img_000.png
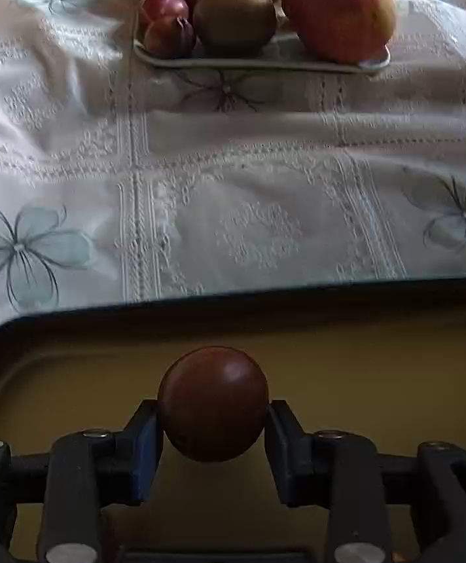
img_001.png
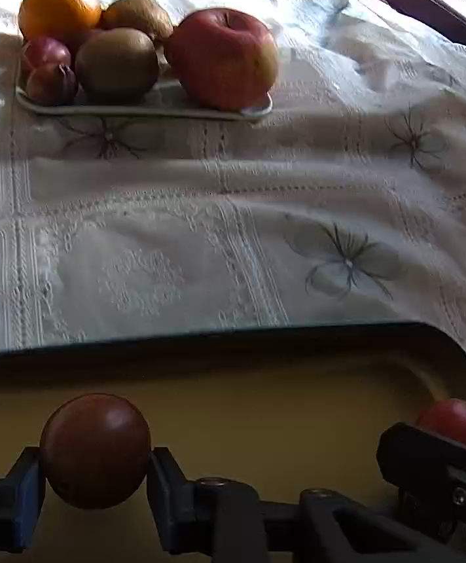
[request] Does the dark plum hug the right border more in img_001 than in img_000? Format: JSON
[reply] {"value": "no"}
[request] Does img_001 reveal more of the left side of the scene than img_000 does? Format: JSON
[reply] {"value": "no"}
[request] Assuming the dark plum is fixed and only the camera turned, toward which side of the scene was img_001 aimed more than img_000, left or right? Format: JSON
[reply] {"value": "right"}
